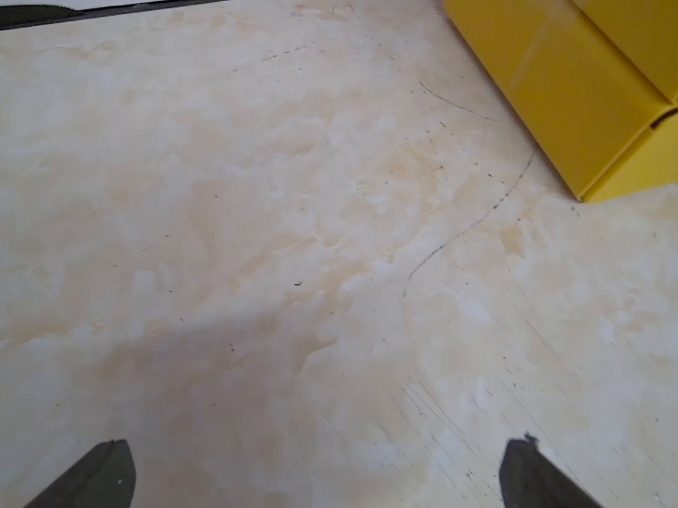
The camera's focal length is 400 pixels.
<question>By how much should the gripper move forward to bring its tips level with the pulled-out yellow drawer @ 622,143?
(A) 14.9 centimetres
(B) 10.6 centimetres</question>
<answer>A</answer>
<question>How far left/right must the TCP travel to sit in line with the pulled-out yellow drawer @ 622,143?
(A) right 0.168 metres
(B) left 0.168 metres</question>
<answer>A</answer>
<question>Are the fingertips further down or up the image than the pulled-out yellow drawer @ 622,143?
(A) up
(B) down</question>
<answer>B</answer>
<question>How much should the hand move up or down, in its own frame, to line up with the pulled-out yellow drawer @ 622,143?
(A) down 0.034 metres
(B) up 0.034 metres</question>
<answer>B</answer>
